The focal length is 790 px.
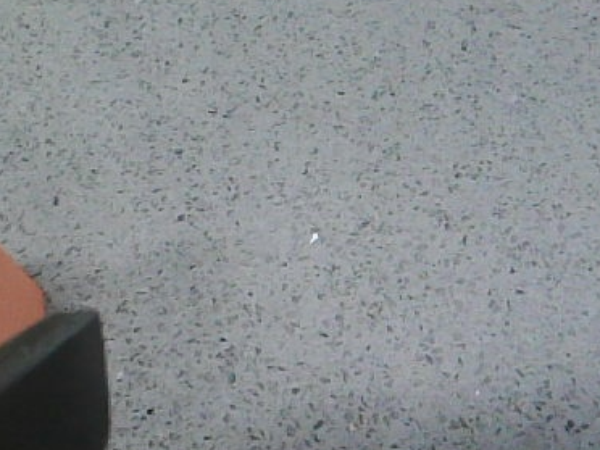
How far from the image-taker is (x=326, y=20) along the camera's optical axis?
336 millimetres

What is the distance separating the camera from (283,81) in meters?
0.322

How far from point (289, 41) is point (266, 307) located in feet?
0.396

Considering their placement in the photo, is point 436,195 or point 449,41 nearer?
point 436,195

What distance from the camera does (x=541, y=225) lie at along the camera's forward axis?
0.275m

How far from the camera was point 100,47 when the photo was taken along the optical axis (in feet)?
1.130

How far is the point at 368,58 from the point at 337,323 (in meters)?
0.116

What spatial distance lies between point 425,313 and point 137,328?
0.097 metres

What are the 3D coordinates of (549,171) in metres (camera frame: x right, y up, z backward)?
(0.092, 0.019, -0.285)

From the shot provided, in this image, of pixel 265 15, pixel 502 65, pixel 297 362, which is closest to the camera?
pixel 297 362

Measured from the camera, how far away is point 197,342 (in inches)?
10.71

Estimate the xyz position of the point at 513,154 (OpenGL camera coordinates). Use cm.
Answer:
(8.0, 2.7, -29.1)

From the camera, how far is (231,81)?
0.326 metres

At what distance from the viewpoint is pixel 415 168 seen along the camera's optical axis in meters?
0.293

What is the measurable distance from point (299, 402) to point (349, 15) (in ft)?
0.549

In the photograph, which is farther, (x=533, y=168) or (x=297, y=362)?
(x=533, y=168)

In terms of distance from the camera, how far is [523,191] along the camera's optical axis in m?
0.283

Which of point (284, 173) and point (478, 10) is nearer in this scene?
point (284, 173)

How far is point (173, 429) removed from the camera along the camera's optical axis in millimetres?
259

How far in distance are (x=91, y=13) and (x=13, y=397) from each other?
0.301 metres

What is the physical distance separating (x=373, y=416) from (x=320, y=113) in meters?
0.121

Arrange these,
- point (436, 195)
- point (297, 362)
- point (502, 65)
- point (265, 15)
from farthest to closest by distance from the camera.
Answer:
point (265, 15)
point (502, 65)
point (436, 195)
point (297, 362)

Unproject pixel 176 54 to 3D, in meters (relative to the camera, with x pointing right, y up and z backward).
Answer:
(-0.052, 0.072, -0.337)
